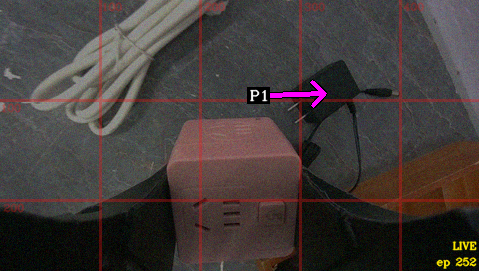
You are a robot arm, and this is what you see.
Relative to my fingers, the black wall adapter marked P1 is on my right.
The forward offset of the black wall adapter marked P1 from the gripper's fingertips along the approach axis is 77 mm.
